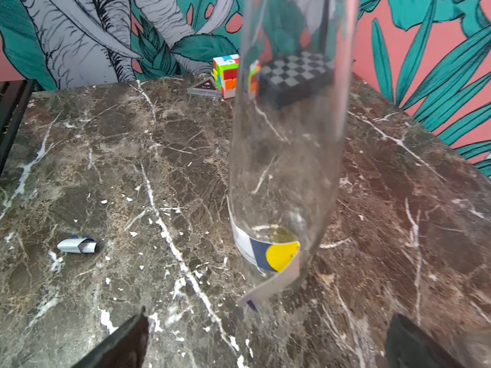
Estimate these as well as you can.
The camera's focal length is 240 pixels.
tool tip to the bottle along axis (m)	0.033
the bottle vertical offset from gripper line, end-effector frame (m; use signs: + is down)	-0.103
